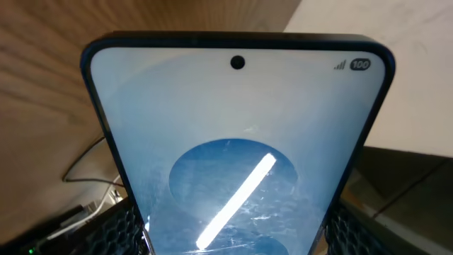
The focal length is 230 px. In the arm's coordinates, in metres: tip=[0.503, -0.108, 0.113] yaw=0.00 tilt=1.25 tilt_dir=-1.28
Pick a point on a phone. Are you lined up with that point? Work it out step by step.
Phone: pixel (236, 112)
Going straight down, the gripper lands at: (225, 209)
Error right in the image ≈ 0.027 m
Error up in the image ≈ 0.032 m
Image right, in the arm's axes = (cos(yaw), sin(yaw)) = (cos(0.00), sin(0.00)) = (1.000, 0.000)
Image up, in the arm's axes = (-sin(yaw), cos(yaw)) = (0.000, 1.000)
Move = error right × image right + error up × image up = 0.027 × (1.000, 0.000) + 0.032 × (0.000, 1.000) = (0.027, 0.032) m
New position = tip + move = (0.503, -0.108) + (0.027, 0.032) = (0.530, -0.076) m
Length of the move = √(0.027² + 0.032²) = 0.042 m
Lined up (within 0.02 m)? 0.042 ≥ 0.02, so no
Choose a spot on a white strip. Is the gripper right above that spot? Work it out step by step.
White strip: pixel (263, 167)
Going straight down, the gripper lands at: (225, 209)
Error right in the image ≈ 0.023 m
Error up in the image ≈ 0.023 m
Image right, in the arm's axes = (cos(yaw), sin(yaw)) = (cos(0.00), sin(0.00)) = (1.000, 0.000)
Image up, in the arm's axes = (-sin(yaw), cos(yaw)) = (0.000, 1.000)
Move = error right × image right + error up × image up = 0.023 × (1.000, 0.000) + 0.023 × (0.000, 1.000) = (0.023, 0.023) m
New position = tip + move = (0.503, -0.108) + (0.023, 0.023) = (0.526, -0.085) m
Length of the move = √(0.023² + 0.023²) = 0.033 m
Lined up (within 0.02 m)? 0.033 ≥ 0.02, so no
